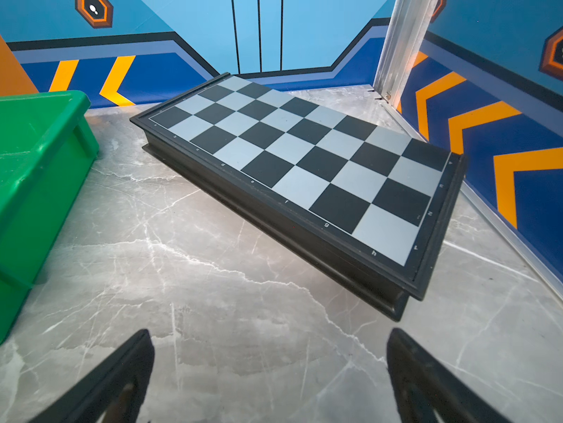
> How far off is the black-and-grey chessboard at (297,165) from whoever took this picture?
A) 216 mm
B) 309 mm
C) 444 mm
A) 216 mm
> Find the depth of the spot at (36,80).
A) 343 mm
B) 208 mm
A) 343 mm
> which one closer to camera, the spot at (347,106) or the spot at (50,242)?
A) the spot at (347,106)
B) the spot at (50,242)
B) the spot at (50,242)
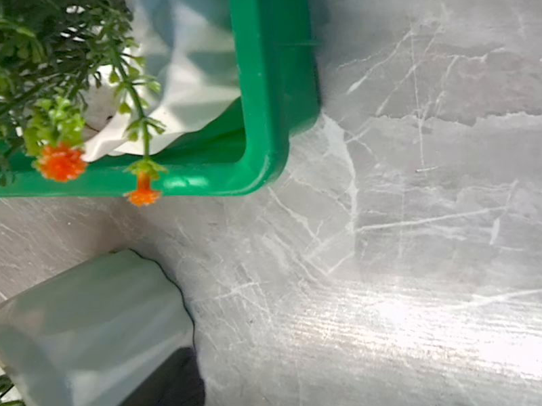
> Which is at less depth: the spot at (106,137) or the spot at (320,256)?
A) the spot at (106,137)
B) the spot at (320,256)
A) the spot at (106,137)
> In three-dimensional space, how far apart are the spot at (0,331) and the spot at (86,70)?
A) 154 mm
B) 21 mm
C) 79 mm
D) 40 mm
A) 154 mm
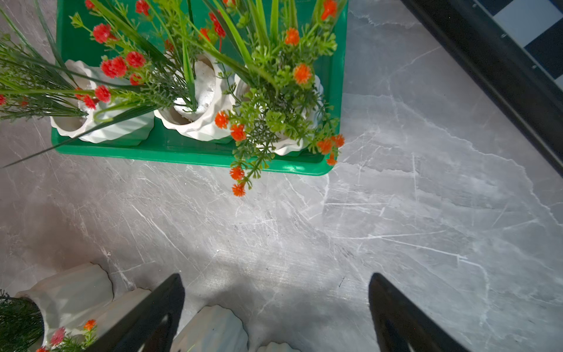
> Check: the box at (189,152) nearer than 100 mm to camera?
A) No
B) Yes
A) No
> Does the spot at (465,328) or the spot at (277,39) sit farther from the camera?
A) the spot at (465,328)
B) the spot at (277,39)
A) the spot at (465,328)
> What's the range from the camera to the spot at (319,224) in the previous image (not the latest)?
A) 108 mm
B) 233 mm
B) 233 mm
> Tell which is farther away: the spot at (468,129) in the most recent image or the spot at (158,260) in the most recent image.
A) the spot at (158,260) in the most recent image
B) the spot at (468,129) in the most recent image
A) the spot at (158,260) in the most recent image
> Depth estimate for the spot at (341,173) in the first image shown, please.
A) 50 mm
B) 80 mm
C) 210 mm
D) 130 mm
C) 210 mm
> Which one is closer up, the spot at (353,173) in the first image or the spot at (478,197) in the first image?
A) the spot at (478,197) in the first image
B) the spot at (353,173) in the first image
B) the spot at (353,173) in the first image
